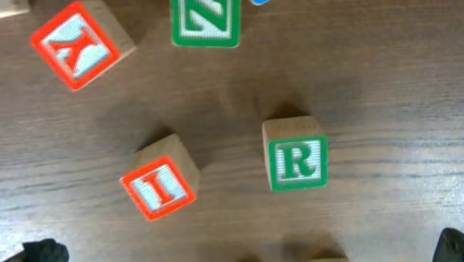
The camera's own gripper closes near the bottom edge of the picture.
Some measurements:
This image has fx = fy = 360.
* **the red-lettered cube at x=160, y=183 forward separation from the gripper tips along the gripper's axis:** 8.3 centimetres
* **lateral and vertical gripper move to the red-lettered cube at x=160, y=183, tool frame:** Left: 4.1 centimetres and down: 3.4 centimetres
